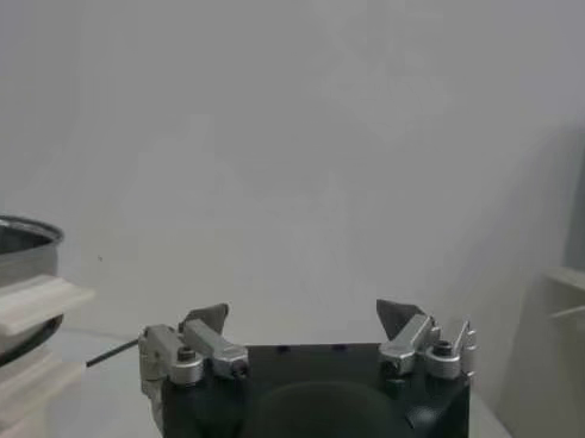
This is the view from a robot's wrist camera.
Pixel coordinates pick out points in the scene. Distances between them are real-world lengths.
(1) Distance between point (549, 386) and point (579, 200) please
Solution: Approximately 0.30 m.
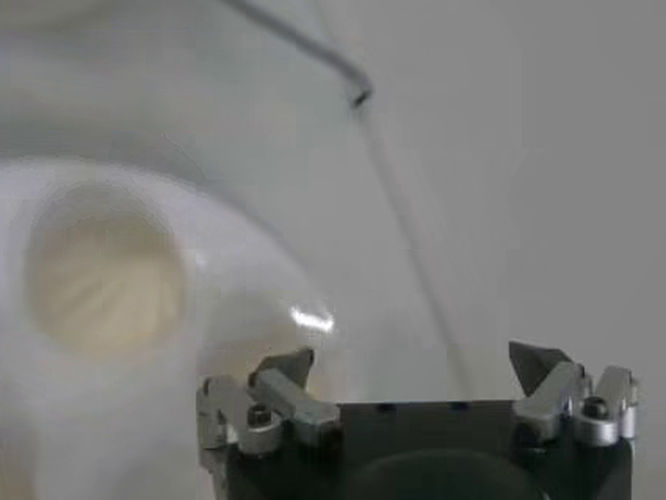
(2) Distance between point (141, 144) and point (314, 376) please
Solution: Approximately 0.20 m.
